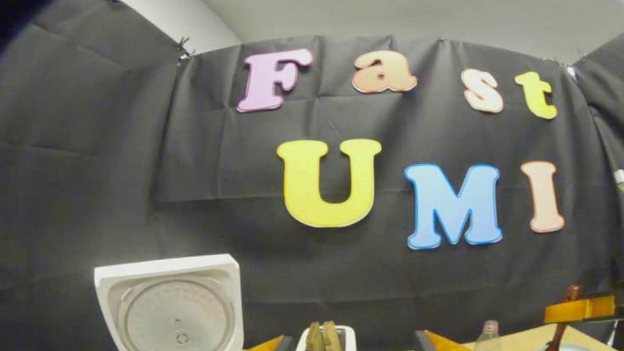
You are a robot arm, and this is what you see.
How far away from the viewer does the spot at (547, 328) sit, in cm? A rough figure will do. 57 centimeters.
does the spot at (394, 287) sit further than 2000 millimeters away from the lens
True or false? False.
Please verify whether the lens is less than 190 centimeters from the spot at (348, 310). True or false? True.
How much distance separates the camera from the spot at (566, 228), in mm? 684 millimeters.
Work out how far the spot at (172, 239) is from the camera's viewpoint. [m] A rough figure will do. 0.92 meters.
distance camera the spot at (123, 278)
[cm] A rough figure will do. 30 centimeters.
